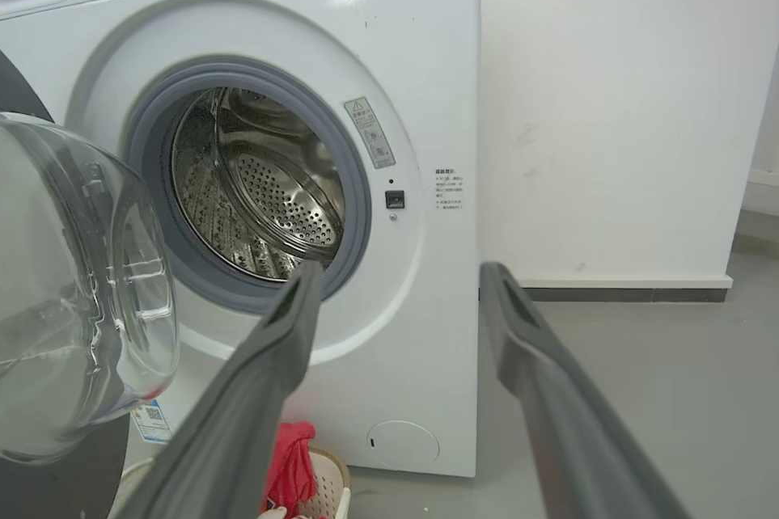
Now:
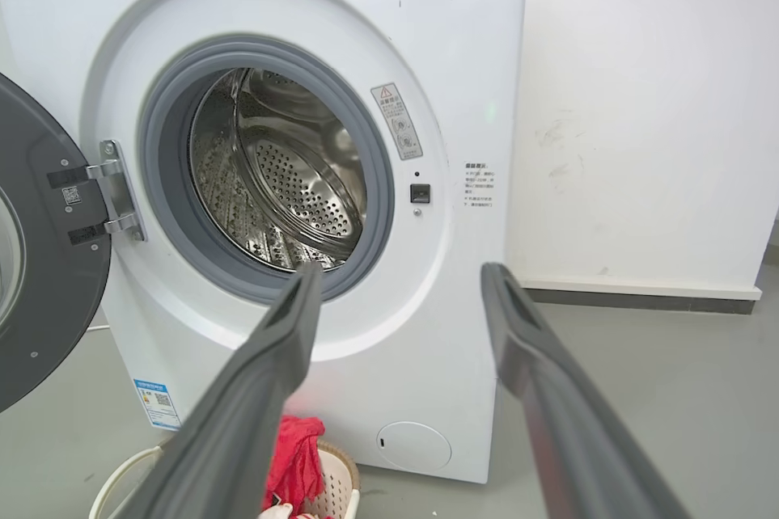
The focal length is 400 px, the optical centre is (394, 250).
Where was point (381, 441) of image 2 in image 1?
[371, 442]
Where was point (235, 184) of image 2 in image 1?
[218, 198]
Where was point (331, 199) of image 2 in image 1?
[313, 209]
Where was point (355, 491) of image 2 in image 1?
[346, 490]
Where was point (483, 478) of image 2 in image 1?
[471, 473]
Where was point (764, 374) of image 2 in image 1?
[737, 359]
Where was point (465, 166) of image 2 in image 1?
[435, 172]
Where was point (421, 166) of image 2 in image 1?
[395, 174]
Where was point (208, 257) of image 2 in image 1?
[194, 270]
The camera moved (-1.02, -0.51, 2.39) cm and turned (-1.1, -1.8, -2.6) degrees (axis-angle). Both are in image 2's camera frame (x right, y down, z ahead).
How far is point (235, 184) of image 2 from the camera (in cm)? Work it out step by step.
In image 1: (218, 198)
Lens distortion: small
With the camera's turn undone = (218, 198) rotated by (1.1, 1.8, 2.6) degrees = (235, 183)
Shift in y = 183 − 184 = -1 px, too small to triangulate
Depth ≈ 85.3 cm
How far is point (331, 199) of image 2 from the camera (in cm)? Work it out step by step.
In image 1: (313, 209)
Lens distortion: small
With the camera's turn undone = (313, 209) rotated by (1.1, 1.8, 2.6) degrees = (328, 198)
Shift in x = 328 − 331 = -3 px, too small to triangulate
Depth ≈ 89.4 cm
